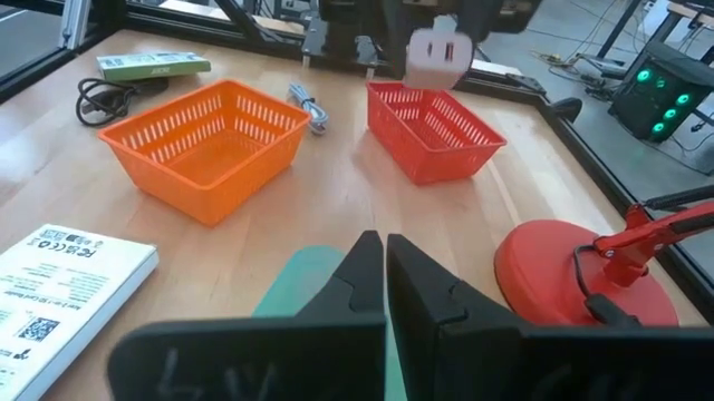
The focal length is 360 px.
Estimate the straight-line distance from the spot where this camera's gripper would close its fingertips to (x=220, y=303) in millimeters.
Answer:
190

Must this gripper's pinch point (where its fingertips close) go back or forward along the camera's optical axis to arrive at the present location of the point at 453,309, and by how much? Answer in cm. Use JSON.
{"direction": "back", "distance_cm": 4.4}

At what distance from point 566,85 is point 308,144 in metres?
3.959

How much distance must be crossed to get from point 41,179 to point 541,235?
0.453 metres

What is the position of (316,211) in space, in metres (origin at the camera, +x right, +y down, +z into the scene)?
(-0.038, 0.011, 0.347)

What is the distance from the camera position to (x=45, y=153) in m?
0.333

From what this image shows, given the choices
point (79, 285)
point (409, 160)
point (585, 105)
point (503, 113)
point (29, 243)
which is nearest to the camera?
point (79, 285)

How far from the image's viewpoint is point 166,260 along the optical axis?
0.899 feet

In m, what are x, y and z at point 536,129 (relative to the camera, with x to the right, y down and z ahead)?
(0.295, -0.113, 0.591)

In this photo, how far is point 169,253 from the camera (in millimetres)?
279

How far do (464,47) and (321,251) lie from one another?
0.172 meters

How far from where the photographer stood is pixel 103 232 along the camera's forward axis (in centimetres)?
28.1

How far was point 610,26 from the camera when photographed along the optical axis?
3.971 m

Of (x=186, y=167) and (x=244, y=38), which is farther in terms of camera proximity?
(x=244, y=38)

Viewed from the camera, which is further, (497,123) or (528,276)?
(497,123)

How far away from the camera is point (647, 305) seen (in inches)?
11.98

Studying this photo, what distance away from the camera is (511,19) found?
0.312 m

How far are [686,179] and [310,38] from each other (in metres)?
3.134

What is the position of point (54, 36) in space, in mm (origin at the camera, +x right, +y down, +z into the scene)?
(-422, -228, 504)

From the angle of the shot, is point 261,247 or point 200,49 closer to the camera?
point 261,247

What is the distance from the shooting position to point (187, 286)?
261mm

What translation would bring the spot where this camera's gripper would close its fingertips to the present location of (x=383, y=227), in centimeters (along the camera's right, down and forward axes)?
(1.6, 0.9, 24.0)

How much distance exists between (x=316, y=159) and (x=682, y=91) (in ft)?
11.545

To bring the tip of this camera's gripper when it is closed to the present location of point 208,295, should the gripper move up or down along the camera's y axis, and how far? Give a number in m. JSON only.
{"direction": "down", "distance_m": 0.051}

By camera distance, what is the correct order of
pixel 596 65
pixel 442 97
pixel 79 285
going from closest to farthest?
pixel 79 285 → pixel 442 97 → pixel 596 65

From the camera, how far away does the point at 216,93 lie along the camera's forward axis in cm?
38.2

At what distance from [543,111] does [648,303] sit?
0.419 meters
